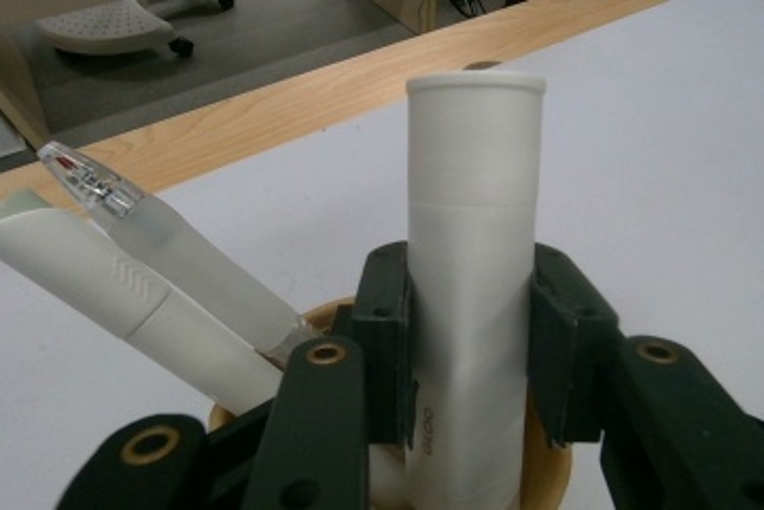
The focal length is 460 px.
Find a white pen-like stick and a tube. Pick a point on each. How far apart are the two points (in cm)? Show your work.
White pen-like stick: at (102, 292), depth ≈ 7.8 cm
Tube: at (474, 277), depth ≈ 8.3 cm
Gap in the image plane ≈ 6.4 cm
Depth gap = 8.3 - 7.8 = 0.5 cm
Distance = sqrt(gap in the image plane^2 + depth gap^2) = sqrt(6.4^2 + 0.5^2) = 6.4 cm
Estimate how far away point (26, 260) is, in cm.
7.3
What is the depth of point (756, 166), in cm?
26.5
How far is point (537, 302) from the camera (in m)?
0.085
